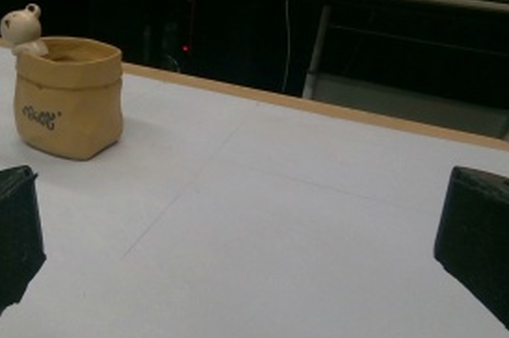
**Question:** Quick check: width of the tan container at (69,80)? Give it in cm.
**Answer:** 7.7 cm

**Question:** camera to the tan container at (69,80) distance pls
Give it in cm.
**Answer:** 28.0 cm

